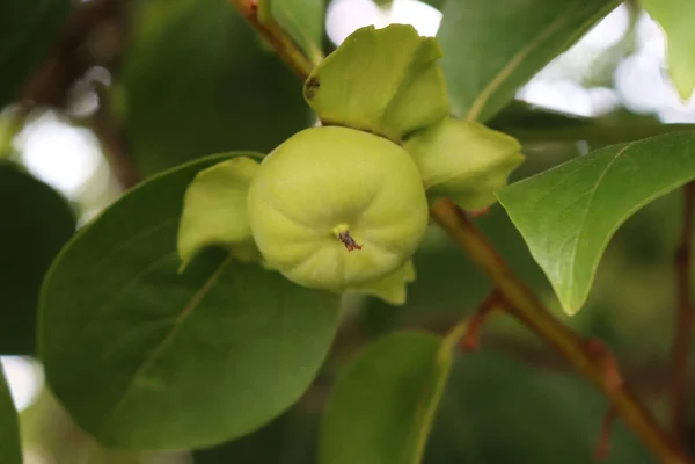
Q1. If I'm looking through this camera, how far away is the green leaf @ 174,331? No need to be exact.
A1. Approximately 222mm.

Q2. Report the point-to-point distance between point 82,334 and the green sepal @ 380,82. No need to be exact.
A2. Around 72mm, point to point.

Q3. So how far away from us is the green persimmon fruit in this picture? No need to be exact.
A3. Looks like 187mm.

